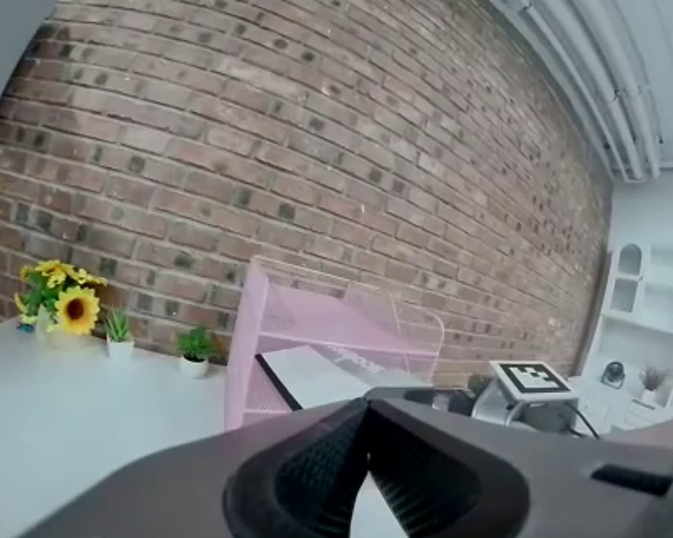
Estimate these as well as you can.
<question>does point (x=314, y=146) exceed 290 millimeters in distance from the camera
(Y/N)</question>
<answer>Y</answer>
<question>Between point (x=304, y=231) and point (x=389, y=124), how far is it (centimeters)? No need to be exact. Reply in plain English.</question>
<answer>The Euclidean distance from point (x=389, y=124) to point (x=304, y=231) measures 40 centimeters.</answer>
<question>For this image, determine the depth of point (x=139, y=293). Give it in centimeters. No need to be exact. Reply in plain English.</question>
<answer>In camera coordinates, point (x=139, y=293) has a depth of 50 centimeters.</answer>
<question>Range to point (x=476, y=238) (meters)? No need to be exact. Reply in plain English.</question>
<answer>Seen from the camera, point (x=476, y=238) lies at a depth of 0.83 meters.</answer>
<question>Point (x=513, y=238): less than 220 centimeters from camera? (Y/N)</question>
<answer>Y</answer>
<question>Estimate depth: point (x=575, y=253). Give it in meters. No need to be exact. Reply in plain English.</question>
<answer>The depth of point (x=575, y=253) is 1.19 meters.</answer>
